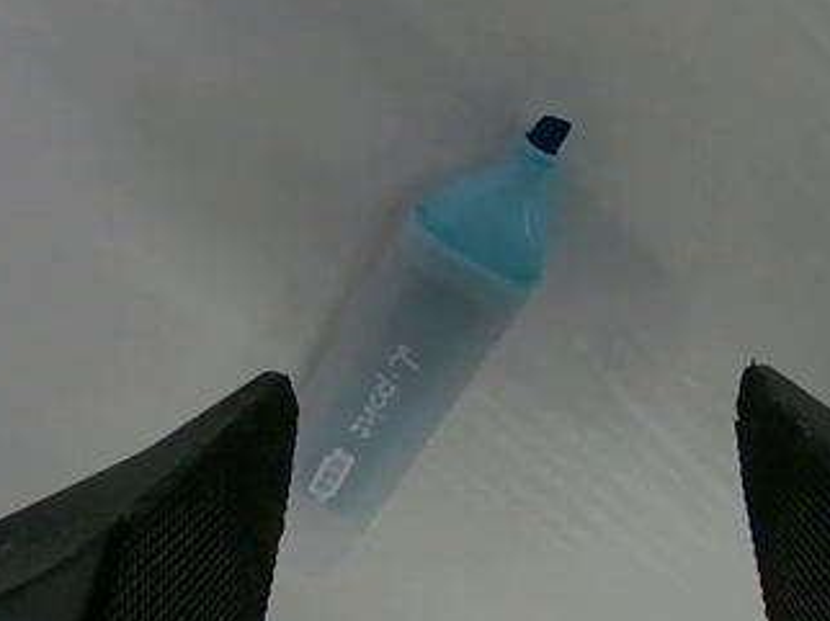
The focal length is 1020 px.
1. What's the camera's distance to the blue marker? Measure in millimeters. Leave out the unit.
169
2. the blue marker, width
Measure in millimeters. Leave out the unit.
24
